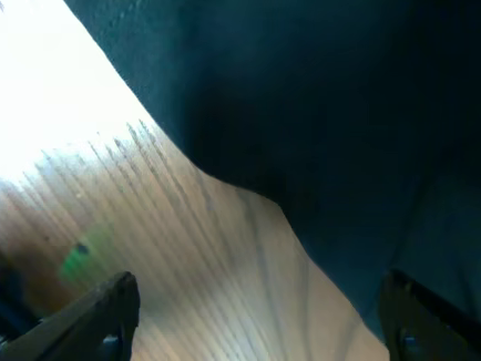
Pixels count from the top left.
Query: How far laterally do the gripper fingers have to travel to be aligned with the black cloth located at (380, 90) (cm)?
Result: right by 4.0 cm
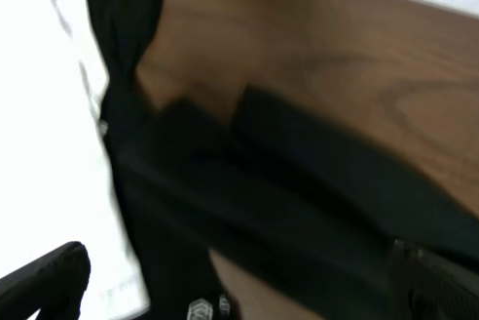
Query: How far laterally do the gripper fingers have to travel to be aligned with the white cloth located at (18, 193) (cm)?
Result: left by 15.0 cm
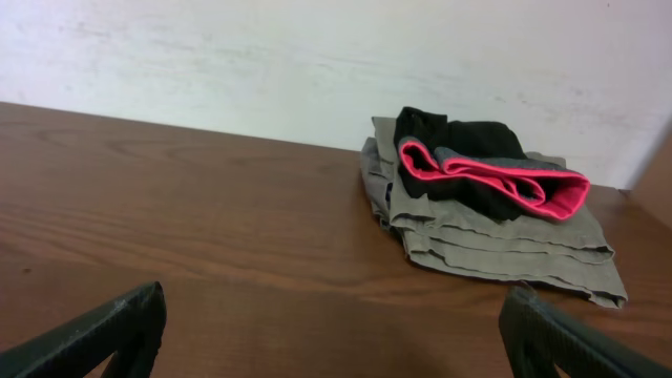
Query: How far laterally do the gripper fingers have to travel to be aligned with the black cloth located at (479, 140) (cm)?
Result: right by 19.2 cm
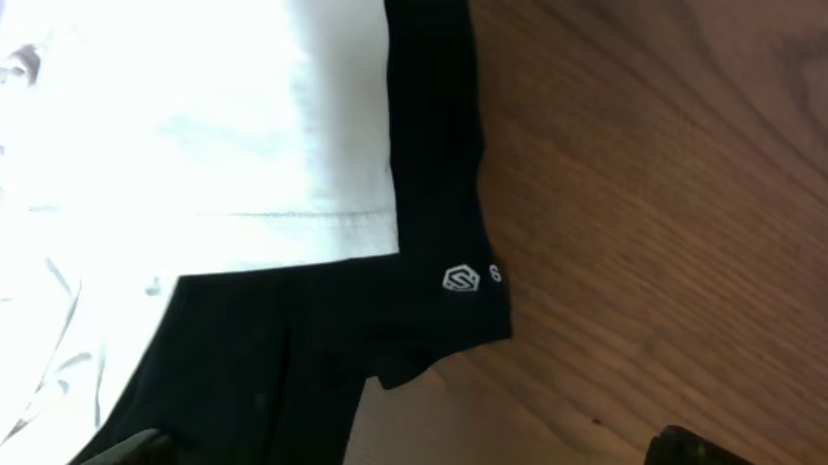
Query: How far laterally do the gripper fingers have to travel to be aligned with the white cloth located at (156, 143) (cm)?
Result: left by 11.2 cm
